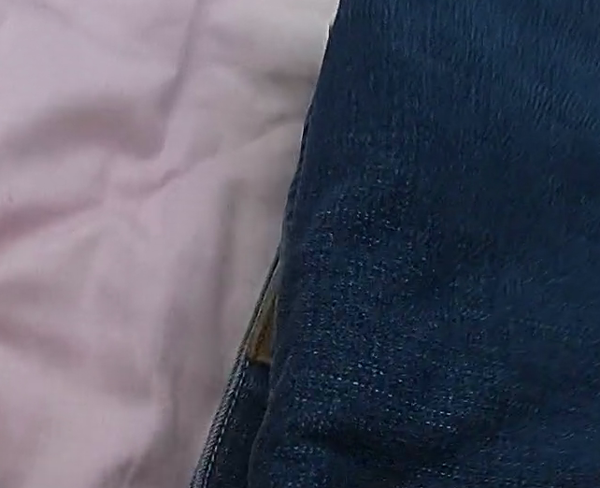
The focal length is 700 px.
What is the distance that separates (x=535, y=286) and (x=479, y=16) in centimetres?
8.9

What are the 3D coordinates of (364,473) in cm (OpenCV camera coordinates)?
(1.4, 4.9, 14.6)

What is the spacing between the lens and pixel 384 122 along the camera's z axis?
18.4 centimetres

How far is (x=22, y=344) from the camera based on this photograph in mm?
178

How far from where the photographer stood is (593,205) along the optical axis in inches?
7.16

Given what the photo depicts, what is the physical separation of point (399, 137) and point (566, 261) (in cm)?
5.4

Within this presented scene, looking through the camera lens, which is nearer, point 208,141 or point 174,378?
point 174,378

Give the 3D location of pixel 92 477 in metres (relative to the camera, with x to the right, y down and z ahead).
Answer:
(-0.054, 0.059, 0.169)

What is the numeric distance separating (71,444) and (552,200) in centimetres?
14.3

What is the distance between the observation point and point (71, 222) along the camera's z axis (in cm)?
19.5

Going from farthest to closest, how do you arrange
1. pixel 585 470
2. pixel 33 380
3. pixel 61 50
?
pixel 61 50, pixel 33 380, pixel 585 470

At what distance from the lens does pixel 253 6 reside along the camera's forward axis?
10.18 inches

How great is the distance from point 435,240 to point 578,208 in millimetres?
44

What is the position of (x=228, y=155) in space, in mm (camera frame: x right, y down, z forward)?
(-23, -29, 226)

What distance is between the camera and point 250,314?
0.662ft

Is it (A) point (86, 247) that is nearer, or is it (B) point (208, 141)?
(A) point (86, 247)

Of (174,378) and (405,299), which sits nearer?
(405,299)

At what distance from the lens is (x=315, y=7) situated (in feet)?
0.876

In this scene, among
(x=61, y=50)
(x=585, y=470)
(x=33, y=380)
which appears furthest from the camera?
(x=61, y=50)

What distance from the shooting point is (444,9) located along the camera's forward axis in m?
0.205

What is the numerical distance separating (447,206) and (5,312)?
0.120 meters

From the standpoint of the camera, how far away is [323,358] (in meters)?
0.152

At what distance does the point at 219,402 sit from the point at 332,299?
51 millimetres
